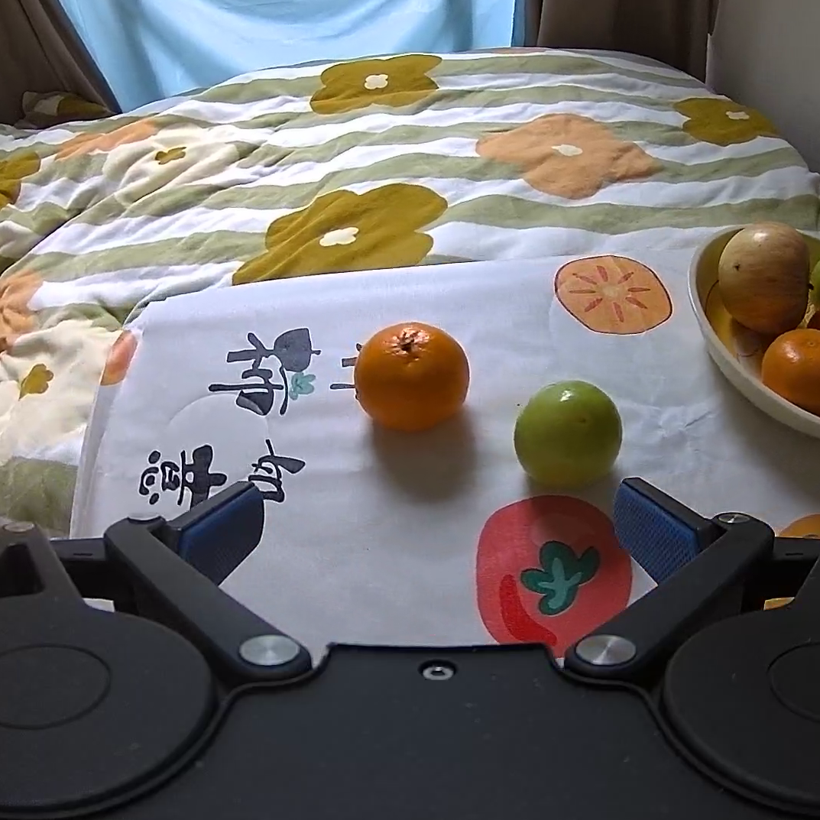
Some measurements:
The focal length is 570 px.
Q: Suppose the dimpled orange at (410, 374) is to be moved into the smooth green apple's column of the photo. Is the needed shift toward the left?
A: No.
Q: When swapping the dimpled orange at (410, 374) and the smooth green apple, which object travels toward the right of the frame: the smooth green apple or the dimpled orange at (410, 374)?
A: The dimpled orange.
